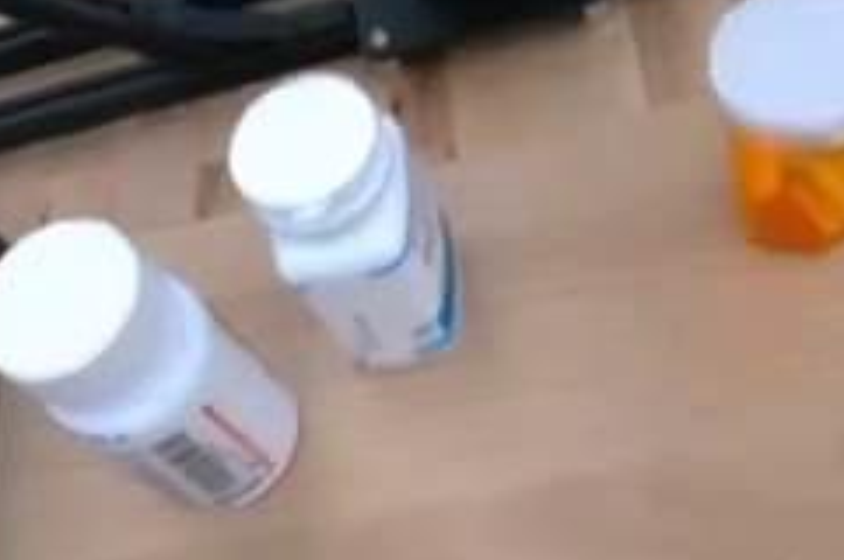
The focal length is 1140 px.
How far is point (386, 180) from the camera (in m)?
0.28
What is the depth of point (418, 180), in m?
0.29
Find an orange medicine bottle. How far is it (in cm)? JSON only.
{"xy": [803, 54], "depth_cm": 27.2}
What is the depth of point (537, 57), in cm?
55.5
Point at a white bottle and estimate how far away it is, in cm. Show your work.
Position in the image: (330, 180)
Edge pixels: (273, 260), (424, 187)
Size in the image = sqrt((424 - 273)^2 + (260 - 187)^2) = 168 px
Real size ≈ 4.3 cm
Depth = focal length * real size / size in the image = 1140 * 4.3 / 168 = 29.2 cm
